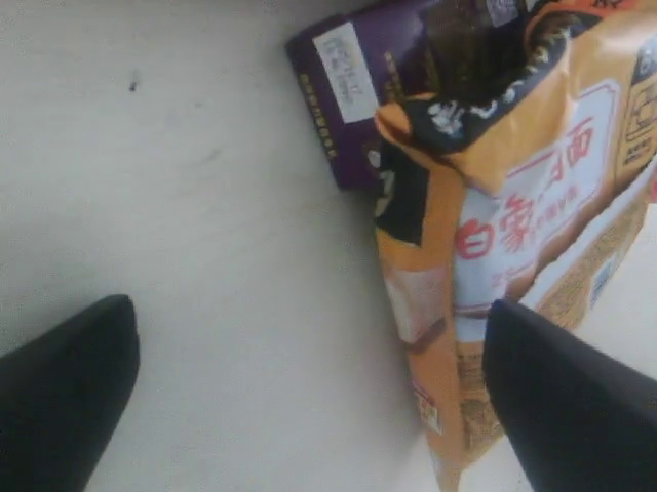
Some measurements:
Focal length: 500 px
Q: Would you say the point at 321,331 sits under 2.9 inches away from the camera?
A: no
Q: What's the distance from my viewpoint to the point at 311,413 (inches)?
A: 6.5 inches or so.
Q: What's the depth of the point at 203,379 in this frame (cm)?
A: Depth: 14.3 centimetres.
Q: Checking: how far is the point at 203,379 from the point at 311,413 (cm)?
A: 4.1 centimetres
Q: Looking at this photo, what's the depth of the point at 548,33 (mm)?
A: Roughly 120 millimetres.
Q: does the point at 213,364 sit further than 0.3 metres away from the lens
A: no
